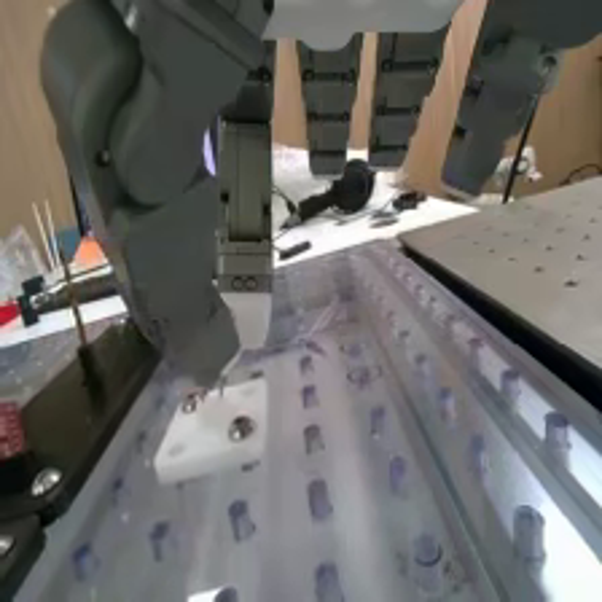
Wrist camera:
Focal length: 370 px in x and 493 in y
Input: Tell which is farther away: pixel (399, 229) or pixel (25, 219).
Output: pixel (25, 219)
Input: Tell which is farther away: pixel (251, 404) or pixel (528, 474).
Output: pixel (251, 404)
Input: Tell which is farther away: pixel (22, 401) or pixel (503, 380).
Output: pixel (22, 401)
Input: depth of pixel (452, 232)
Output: 32.7 cm
